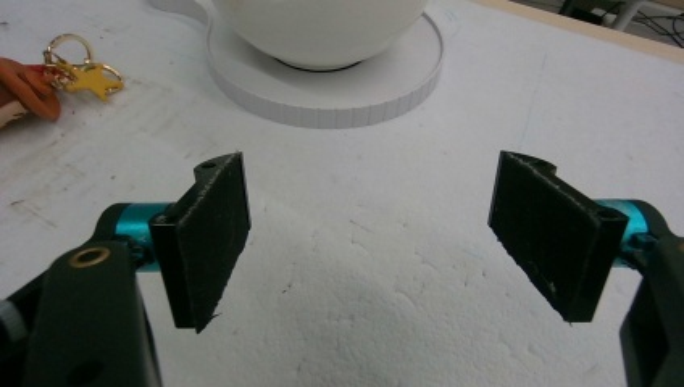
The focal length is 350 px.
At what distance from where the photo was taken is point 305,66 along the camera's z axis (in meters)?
0.21

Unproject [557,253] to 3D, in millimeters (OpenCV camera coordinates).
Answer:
(50, 14, 81)

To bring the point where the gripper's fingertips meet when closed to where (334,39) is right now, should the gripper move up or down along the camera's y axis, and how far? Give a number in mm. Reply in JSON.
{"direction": "up", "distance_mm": 84}

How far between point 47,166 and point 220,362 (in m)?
0.14

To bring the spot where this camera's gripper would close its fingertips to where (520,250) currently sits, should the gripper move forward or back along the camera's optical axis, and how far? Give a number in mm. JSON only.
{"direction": "back", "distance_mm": 18}

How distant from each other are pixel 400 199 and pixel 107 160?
15.7 centimetres

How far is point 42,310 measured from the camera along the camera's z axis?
5.3 cm

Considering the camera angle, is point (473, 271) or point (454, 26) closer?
point (473, 271)

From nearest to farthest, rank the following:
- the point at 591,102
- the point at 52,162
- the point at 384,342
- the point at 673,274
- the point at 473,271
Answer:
the point at 673,274 < the point at 384,342 < the point at 473,271 < the point at 52,162 < the point at 591,102

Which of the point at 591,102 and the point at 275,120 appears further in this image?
the point at 591,102

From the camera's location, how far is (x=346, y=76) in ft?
0.72

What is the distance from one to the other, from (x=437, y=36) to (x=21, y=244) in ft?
0.89

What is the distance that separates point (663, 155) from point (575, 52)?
0.365 feet

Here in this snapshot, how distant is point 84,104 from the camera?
0.696 ft

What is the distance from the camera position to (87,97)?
0.22 metres

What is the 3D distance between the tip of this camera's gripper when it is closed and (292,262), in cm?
5.9

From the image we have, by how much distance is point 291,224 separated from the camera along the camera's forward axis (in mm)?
169

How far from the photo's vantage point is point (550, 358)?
138 mm

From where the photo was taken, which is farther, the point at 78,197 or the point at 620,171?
the point at 620,171

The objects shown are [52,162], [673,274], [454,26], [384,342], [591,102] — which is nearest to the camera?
[673,274]

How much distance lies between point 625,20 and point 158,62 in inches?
72.53

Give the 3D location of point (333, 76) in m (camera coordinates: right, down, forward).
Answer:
(-0.005, -0.073, 0.219)

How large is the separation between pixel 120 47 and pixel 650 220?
305mm

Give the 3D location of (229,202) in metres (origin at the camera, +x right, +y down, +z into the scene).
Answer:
(-0.030, 0.003, 0.094)

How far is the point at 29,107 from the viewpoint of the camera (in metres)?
0.18

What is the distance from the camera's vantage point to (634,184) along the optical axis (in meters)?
0.20

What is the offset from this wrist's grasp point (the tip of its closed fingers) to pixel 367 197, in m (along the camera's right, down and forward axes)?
(0.004, -0.004, 0.068)
